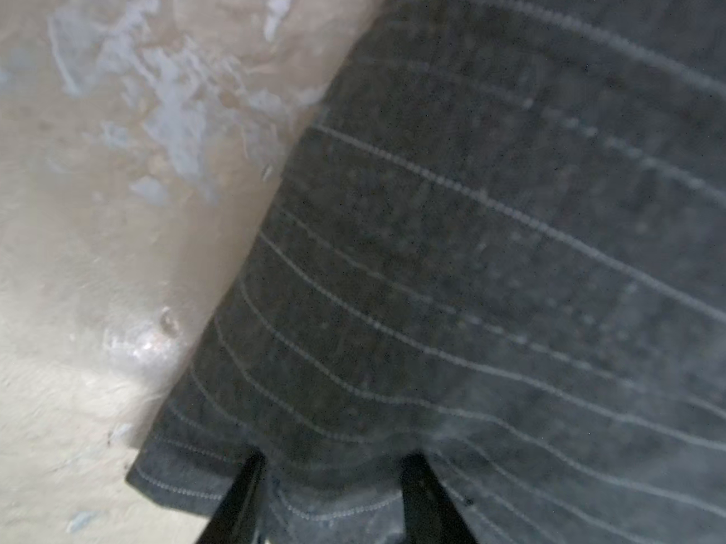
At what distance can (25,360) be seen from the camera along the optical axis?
0.299 ft

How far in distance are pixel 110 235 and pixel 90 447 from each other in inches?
2.42

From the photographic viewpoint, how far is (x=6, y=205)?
79 mm

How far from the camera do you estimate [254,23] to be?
7.9 cm

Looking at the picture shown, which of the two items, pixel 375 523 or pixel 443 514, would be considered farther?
pixel 375 523

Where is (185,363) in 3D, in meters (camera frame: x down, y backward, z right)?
(0.024, -0.101, -0.050)

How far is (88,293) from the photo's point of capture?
8.9 centimetres

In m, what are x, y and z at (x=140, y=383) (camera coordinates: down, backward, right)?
(0.029, -0.100, -0.062)

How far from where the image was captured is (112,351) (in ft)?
0.314

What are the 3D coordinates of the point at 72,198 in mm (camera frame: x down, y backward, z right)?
(-16, -82, -67)

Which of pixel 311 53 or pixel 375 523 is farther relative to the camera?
pixel 375 523

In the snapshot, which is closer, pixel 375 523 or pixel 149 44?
pixel 149 44

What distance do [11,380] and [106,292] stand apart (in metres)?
0.035

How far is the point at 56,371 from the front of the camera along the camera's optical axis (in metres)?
0.094

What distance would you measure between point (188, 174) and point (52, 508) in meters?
0.105

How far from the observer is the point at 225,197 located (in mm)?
89

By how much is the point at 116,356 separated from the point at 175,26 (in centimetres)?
7.8

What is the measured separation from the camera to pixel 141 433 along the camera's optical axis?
10.5cm

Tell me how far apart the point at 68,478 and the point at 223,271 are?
0.077 meters

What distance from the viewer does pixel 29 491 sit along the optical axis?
10.4 centimetres

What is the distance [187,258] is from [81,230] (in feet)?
0.080
